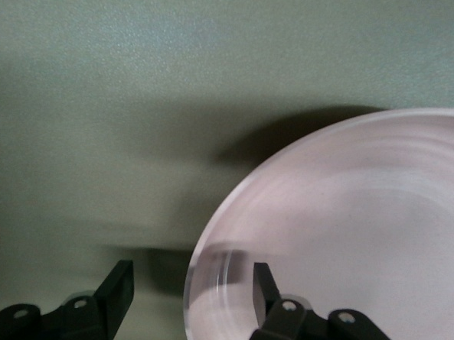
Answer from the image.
Looking at the image, how far left or right of the fingertips is the pink plate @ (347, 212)?
1) 8.1 cm left
2) 8.1 cm right
Answer:
2
Which way, up or down in the wrist camera picture, should the jaws move so they point straight at the pink plate?
1) down
2) up
Answer:
2
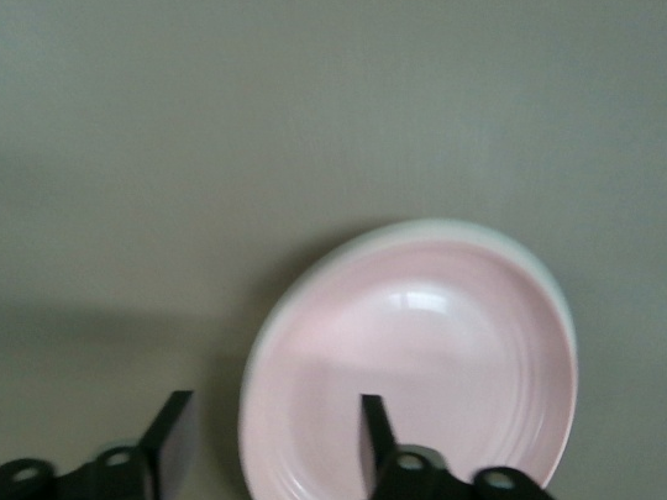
Looking at the image, how far left or right of the fingertips is the pink plate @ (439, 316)?
1) 8.0 cm right
2) 8.0 cm left
Answer:
1
Which way, up or down in the wrist camera picture, should the jaws move so they point straight at the pink plate?
1) down
2) up
Answer:
2
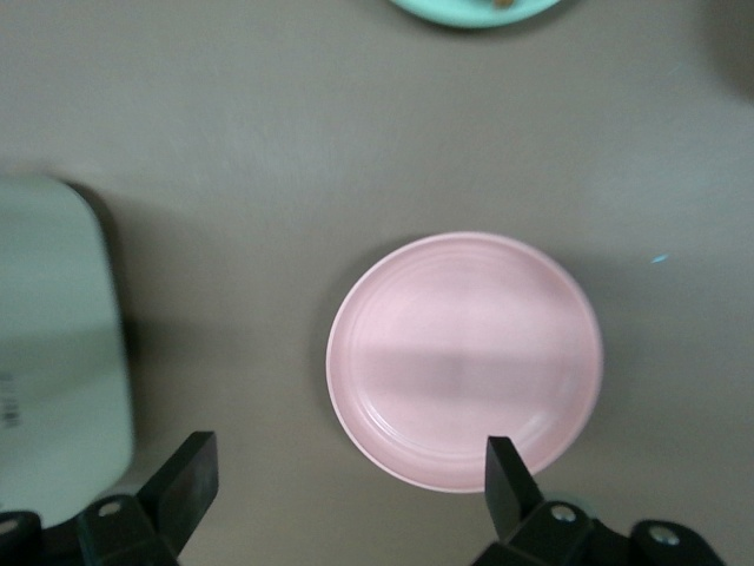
Looking at the image, how far left or right of the fingertips is the pink plate @ (464, 341)?
1) 7.5 cm left
2) 7.5 cm right
Answer:
2
Which way, up or down in the wrist camera picture, should the jaws move so they point straight at the light blue plate @ (475, 18)?
1) up
2) down
Answer:
1
